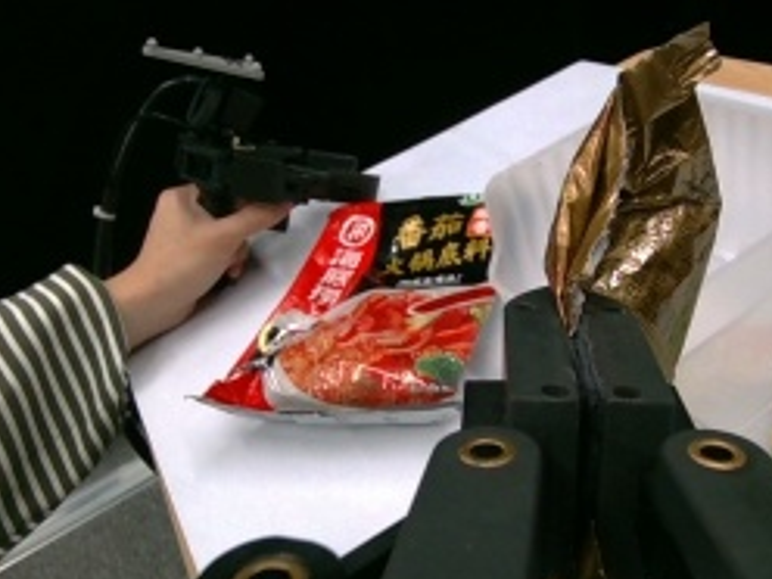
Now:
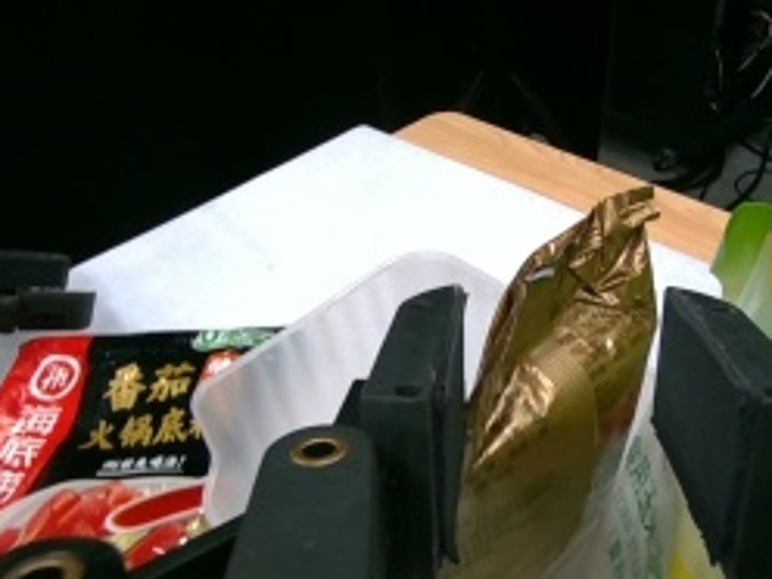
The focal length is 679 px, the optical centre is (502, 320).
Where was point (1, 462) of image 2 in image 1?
[325, 282]
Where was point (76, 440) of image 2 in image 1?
[376, 269]
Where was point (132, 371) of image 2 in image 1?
[415, 220]
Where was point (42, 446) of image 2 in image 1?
[352, 274]
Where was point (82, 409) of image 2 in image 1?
[379, 250]
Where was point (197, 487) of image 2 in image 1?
[474, 289]
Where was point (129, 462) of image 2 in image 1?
[418, 280]
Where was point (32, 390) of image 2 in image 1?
[341, 240]
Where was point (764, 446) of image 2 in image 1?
on the gripper
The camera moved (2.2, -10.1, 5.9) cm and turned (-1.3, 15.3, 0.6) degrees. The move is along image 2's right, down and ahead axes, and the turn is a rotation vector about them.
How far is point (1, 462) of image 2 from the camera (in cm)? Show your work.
Same point in image 1: (325, 282)
Lens distortion: small
Corrected for the turn = (325, 282) rotated by (1.3, -15.3, -0.6) degrees = (110, 264)
Shift in y = 264 - 462 = -198 px
Pixels from centre = 264 - 320 = -56 px
Depth = (focal length · move down - pixels from centre · move ahead) / shift = (679 · (-10.1) - (-56) · 5.9) / (-198) = (-6857.9 - (-330.4)) / (-198) = -6527.5 / (-198) = 33.0 cm
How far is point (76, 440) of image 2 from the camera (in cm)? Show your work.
Same point in image 1: (376, 269)
Lens distortion: small
Corrected for the turn = (376, 269) rotated by (1.3, -15.3, -0.6) degrees = (172, 250)
Shift in y = 250 - 440 = -190 px
Pixels from centre = 250 - 320 = -70 px
Depth = (focal length · move down - pixels from centre · move ahead) / shift = (679 · (-10.1) - (-70) · 5.9) / (-190) = (-6857.9 - (-413)) / (-190) = -6444.9 / (-190) = 33.9 cm
